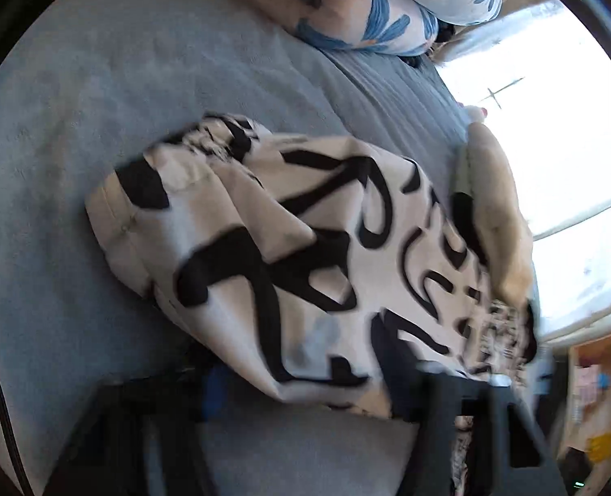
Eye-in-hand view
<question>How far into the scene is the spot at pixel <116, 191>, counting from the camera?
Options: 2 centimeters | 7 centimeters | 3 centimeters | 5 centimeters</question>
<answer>7 centimeters</answer>
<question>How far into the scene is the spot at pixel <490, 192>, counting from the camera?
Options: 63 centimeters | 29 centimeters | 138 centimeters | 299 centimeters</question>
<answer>29 centimeters</answer>
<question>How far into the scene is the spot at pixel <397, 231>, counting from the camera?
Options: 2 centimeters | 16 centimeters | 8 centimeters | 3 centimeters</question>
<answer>16 centimeters</answer>
